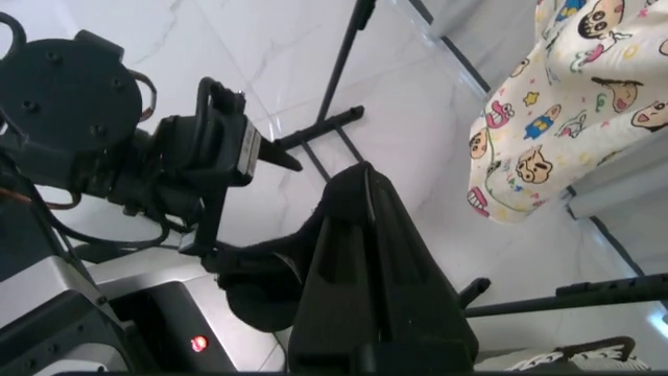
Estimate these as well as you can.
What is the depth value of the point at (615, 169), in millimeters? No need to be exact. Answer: 1110
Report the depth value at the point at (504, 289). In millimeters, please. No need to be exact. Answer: 1102
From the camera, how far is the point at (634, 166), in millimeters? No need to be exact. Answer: 1059
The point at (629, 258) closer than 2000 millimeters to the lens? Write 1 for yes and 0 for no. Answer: 1
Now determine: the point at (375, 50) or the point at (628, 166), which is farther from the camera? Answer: point at (375, 50)
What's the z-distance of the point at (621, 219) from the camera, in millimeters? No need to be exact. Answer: 1192
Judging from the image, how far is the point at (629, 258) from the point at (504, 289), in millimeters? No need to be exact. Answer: 553
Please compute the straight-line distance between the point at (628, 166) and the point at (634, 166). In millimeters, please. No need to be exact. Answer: 14
